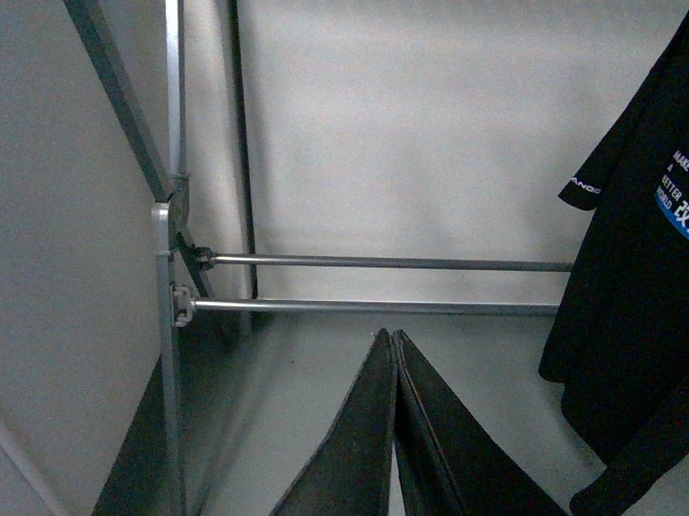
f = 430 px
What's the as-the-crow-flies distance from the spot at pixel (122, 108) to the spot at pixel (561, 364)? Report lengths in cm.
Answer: About 98.2 centimetres.
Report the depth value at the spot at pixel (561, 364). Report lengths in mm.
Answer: About 940 millimetres.
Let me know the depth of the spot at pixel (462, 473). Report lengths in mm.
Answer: About 61 millimetres.
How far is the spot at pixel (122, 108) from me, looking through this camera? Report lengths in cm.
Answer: About 65.2 centimetres.
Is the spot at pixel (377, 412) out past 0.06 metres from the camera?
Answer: Yes.
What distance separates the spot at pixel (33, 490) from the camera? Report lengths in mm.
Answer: About 673 millimetres.
